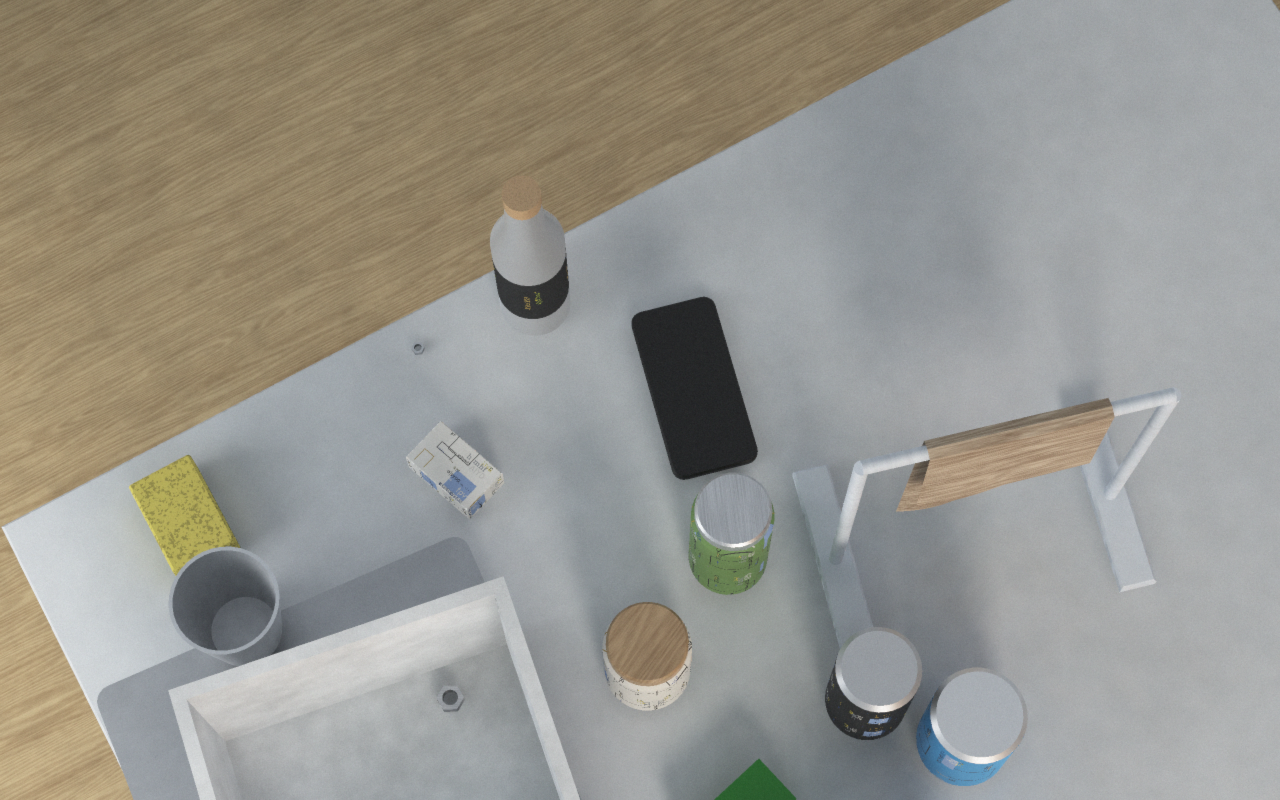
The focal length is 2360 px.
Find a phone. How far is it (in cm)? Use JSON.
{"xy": [694, 388], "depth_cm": 198.6}
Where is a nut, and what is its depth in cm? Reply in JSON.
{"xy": [454, 706], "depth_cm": 189.5}
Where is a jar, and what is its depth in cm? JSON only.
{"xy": [647, 656], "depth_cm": 182.0}
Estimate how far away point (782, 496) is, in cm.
196.4
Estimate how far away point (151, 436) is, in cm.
268.5
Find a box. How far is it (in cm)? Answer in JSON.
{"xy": [455, 470], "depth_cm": 194.2}
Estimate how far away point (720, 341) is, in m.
2.000
